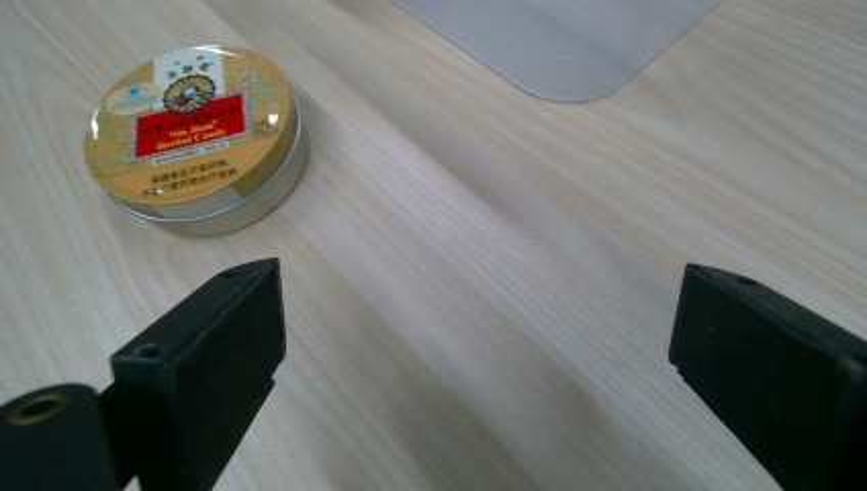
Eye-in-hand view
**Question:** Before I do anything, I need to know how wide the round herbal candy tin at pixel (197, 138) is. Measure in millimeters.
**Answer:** About 67 millimeters.

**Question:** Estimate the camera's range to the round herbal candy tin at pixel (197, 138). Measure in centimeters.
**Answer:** Its depth is about 14.5 centimeters.

